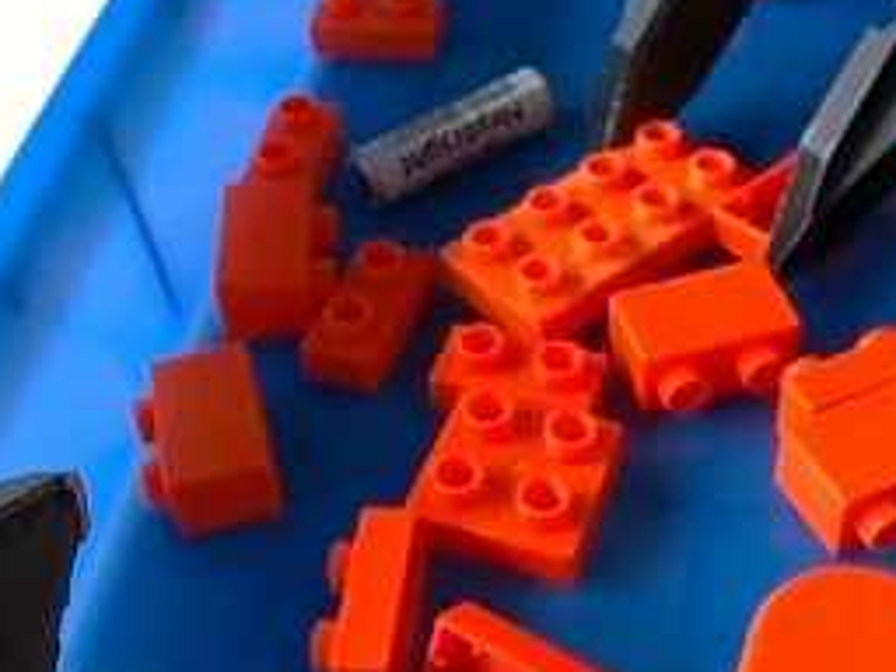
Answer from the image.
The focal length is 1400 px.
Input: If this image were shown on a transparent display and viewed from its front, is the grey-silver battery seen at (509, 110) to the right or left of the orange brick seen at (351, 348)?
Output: right
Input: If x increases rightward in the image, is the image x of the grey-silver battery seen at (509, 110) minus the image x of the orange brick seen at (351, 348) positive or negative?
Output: positive
